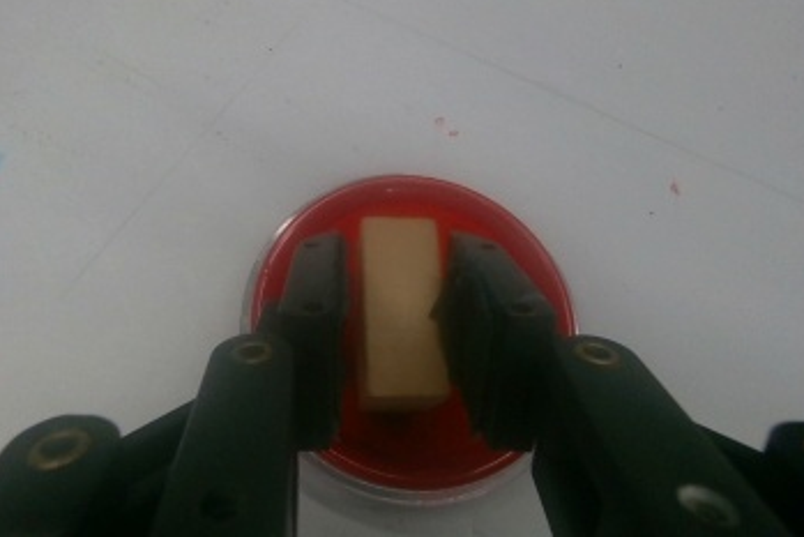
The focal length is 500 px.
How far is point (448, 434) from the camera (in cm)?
10.6
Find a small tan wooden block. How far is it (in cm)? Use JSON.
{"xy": [404, 386], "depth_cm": 8.3}
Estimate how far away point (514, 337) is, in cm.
7.1
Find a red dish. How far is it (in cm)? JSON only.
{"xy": [411, 450], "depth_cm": 10.4}
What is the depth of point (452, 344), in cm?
8.4
